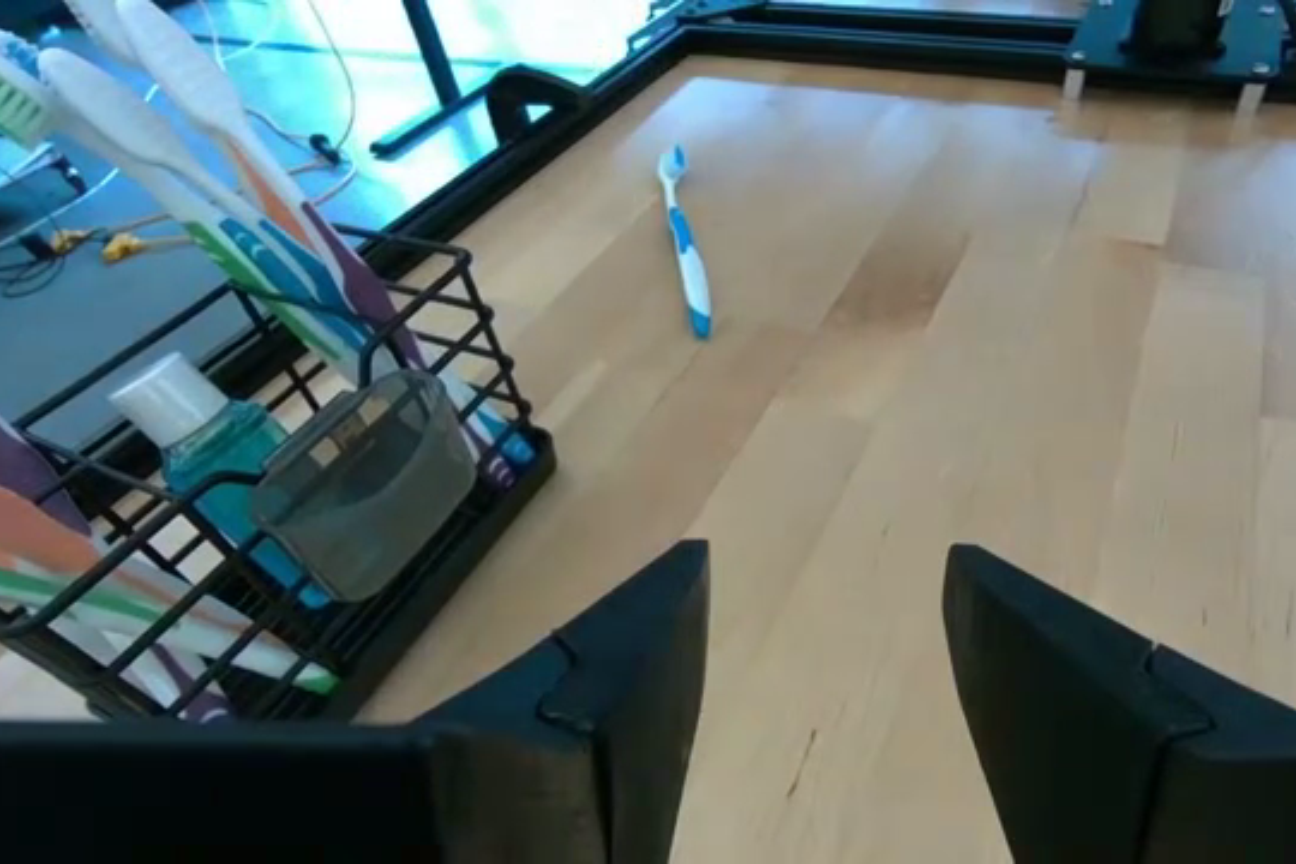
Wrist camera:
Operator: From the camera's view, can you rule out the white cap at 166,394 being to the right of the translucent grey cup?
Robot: Yes
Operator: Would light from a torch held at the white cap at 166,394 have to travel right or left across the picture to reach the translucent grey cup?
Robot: Right
